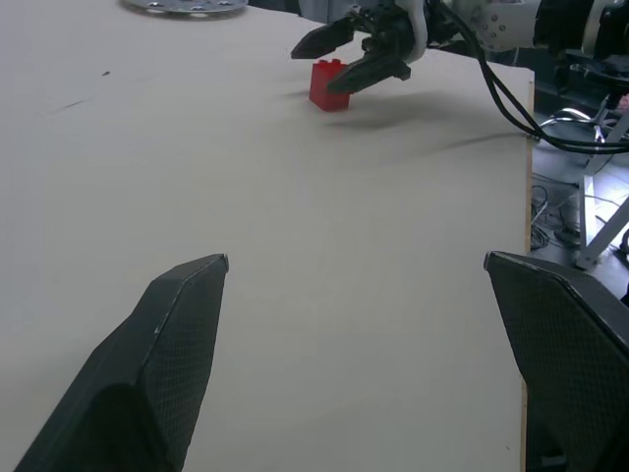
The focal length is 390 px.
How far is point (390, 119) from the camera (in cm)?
37.8
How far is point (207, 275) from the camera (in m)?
0.09
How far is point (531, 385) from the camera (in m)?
0.08
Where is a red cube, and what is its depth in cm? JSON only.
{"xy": [324, 71], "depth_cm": 37.0}
